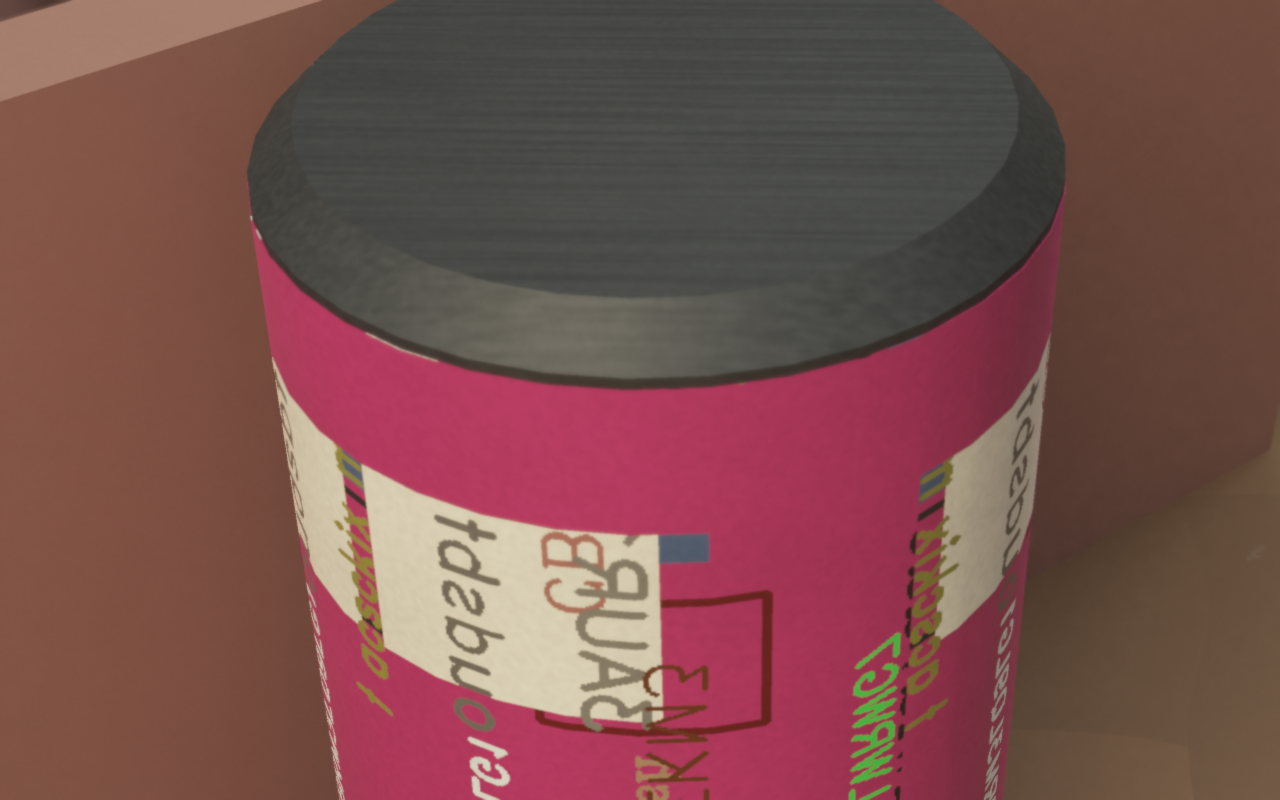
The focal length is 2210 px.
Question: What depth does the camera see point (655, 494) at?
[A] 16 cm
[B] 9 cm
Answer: [A] 16 cm

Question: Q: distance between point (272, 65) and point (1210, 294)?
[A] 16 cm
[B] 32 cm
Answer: [A] 16 cm

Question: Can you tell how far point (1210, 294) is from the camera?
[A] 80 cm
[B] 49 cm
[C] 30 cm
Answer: [C] 30 cm

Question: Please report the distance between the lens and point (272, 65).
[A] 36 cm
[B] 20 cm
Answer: [B] 20 cm

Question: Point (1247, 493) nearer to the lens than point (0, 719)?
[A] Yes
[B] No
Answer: [B] No

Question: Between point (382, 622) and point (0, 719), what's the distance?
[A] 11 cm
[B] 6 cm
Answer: [B] 6 cm

